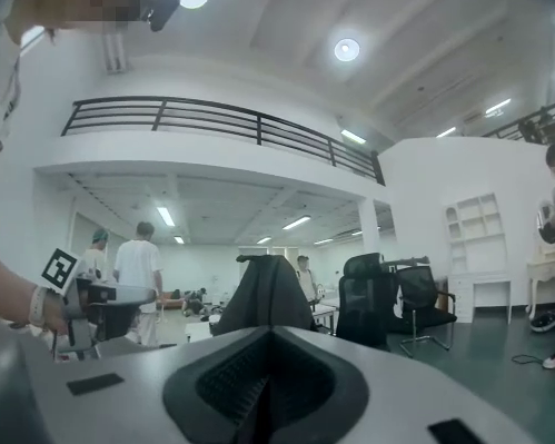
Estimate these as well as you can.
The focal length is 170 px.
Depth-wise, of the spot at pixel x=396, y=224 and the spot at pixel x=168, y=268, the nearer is the spot at pixel x=396, y=224.
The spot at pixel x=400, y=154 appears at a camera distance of 316 cm.
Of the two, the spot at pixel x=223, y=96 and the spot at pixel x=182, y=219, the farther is the spot at pixel x=182, y=219.
